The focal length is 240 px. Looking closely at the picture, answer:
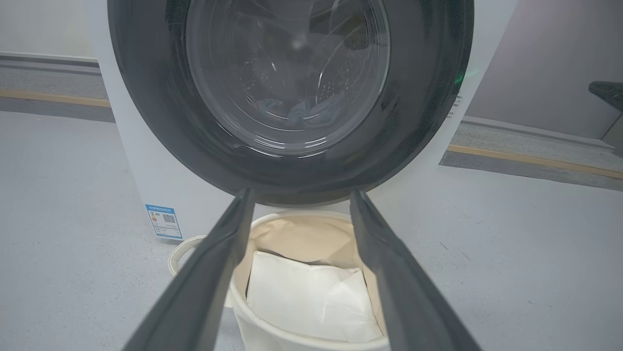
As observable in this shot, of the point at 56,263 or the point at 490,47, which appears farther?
the point at 56,263

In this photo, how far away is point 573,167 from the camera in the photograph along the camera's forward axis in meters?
1.125

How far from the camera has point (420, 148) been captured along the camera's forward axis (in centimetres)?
37.7

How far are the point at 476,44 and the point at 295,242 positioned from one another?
47.1cm

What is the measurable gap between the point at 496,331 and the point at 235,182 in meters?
0.697

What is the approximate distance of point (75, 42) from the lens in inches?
51.67

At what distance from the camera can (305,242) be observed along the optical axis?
525 mm

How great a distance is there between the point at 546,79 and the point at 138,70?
5.686ft

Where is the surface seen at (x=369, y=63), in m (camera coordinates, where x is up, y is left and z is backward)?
(0.160, -0.088, -0.356)

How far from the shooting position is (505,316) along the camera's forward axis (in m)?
0.583

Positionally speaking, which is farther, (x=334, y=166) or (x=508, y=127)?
(x=508, y=127)

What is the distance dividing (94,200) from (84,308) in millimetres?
398

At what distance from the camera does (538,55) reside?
1122 mm

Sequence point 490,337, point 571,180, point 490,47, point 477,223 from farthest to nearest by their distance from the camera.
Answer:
point 571,180 > point 477,223 > point 490,337 > point 490,47

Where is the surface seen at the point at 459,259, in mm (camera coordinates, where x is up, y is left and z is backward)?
(-275, -454, -717)

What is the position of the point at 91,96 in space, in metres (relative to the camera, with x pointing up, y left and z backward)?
(0.387, 1.152, -1.209)

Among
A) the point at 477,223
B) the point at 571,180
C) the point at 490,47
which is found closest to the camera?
the point at 490,47

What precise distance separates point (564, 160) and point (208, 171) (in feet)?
5.359

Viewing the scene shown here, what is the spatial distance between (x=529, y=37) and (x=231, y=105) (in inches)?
57.28

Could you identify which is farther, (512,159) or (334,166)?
(512,159)

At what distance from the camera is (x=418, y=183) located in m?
0.472

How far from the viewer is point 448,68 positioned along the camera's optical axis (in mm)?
311

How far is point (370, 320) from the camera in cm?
45.7
